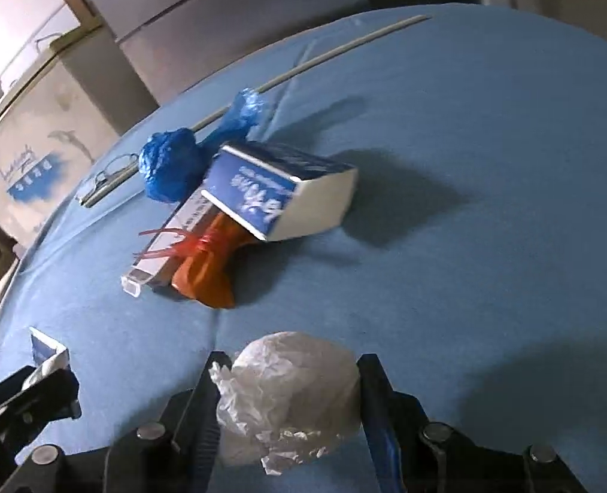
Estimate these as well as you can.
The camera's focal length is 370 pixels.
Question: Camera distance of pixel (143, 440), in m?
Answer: Looks like 0.066 m.

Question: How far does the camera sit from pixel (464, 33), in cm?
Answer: Around 35.8 cm.

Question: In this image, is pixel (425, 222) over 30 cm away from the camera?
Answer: No

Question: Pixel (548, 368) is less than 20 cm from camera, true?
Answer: Yes

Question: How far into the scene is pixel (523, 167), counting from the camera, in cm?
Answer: It's about 19.5 cm away.

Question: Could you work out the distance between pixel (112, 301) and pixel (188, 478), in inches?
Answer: The distance is about 10.2 in.

